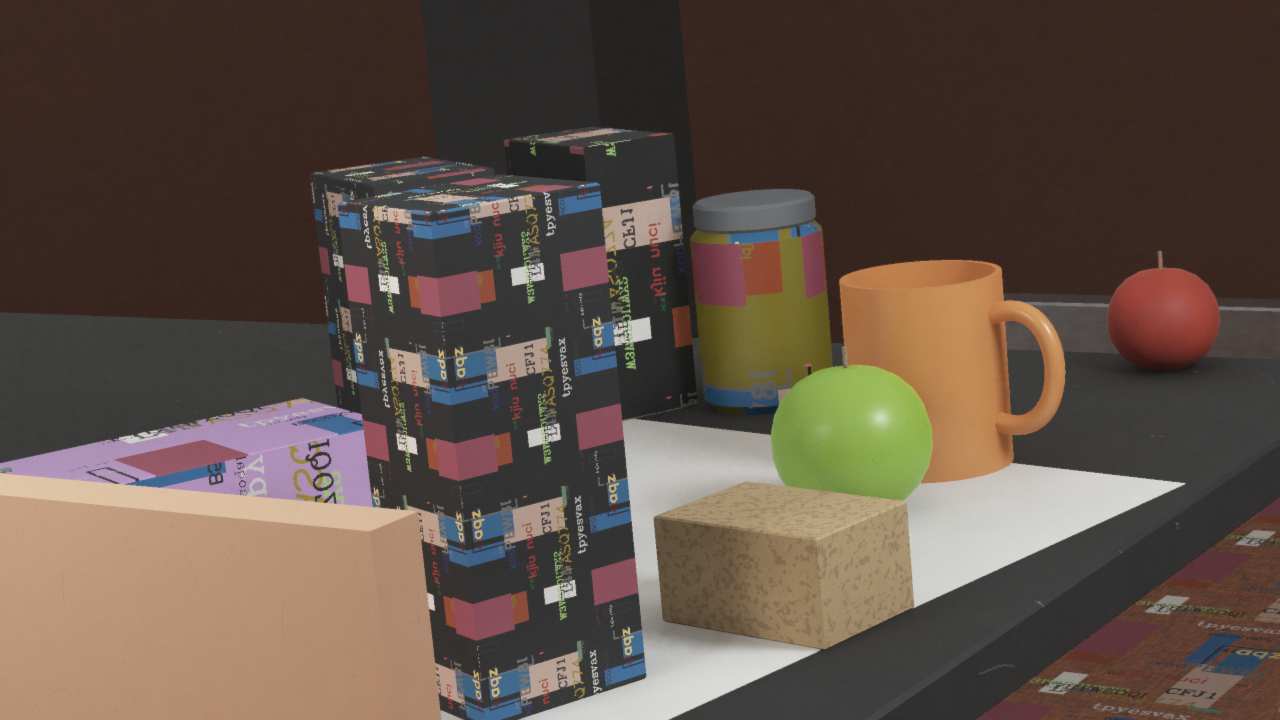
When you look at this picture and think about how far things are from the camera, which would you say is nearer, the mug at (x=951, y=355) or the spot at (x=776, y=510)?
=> The spot at (x=776, y=510) is in front.
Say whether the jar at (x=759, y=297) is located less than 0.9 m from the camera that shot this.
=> Nope.
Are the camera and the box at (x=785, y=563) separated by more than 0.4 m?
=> Yep.
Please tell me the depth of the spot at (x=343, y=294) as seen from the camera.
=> Looks like 1.34 m.
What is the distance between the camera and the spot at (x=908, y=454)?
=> About 1.14 m from the camera.
